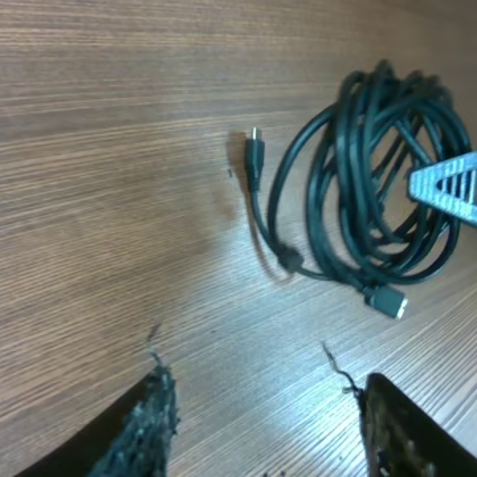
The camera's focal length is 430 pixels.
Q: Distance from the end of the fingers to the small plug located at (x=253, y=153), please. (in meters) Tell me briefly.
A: I estimate 0.278 meters.
